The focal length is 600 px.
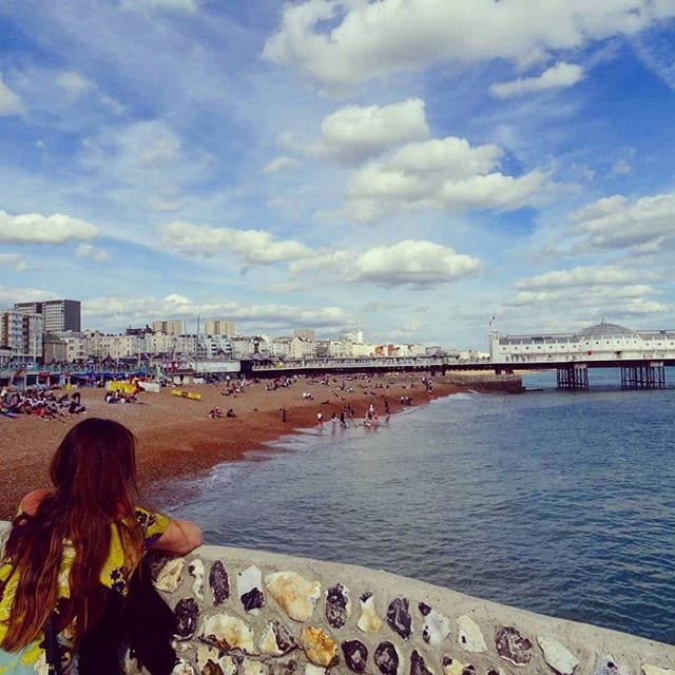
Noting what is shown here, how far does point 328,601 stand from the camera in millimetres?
3578

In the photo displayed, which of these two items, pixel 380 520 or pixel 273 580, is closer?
pixel 273 580

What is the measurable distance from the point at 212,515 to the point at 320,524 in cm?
340

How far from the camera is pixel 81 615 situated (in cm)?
270

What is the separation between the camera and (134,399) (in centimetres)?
4962

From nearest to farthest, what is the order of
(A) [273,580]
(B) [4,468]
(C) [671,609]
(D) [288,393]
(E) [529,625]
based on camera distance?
(E) [529,625] → (A) [273,580] → (C) [671,609] → (B) [4,468] → (D) [288,393]

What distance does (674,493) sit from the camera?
2077 centimetres

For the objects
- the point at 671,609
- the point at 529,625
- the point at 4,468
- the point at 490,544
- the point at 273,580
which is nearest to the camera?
the point at 529,625

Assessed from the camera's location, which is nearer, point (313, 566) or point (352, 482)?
point (313, 566)

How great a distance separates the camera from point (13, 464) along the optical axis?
72.5 ft

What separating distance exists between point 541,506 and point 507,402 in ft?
194

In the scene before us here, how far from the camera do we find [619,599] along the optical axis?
1120 centimetres

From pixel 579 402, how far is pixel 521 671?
74.9 m

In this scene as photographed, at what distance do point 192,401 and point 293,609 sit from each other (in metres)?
53.8

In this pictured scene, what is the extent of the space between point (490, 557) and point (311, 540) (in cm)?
431

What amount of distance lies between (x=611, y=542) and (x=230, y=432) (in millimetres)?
25790

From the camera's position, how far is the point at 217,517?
1733 cm

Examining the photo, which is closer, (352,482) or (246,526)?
(246,526)

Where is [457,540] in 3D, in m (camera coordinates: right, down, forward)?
(2.96, 5.01, 14.85)

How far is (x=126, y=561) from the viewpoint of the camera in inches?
110

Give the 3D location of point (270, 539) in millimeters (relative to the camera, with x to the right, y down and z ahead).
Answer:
(-1670, 5037, 15000)

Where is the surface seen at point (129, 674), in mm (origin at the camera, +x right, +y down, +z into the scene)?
(-1219, 1972, 3520)

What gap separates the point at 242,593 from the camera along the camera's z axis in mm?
3707
